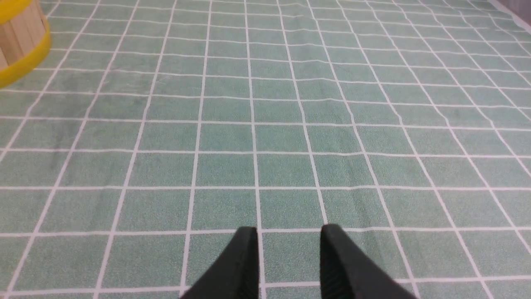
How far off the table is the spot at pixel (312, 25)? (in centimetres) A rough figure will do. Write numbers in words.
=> Zero centimetres
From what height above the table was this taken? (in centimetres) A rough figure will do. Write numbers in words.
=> Twenty-two centimetres
